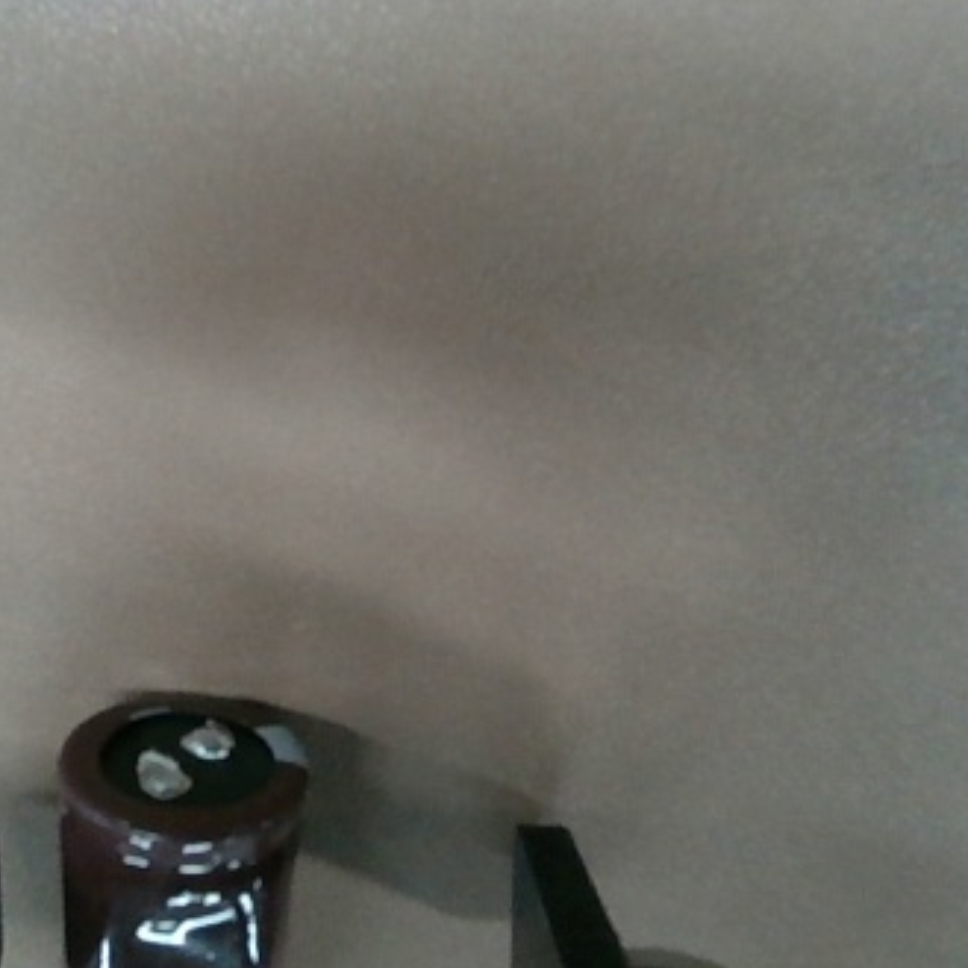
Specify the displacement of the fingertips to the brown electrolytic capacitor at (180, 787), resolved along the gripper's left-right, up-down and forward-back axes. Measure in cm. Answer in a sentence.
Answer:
Head 0.6 centimeters left, 2.9 centimeters up and 2.9 centimeters back.
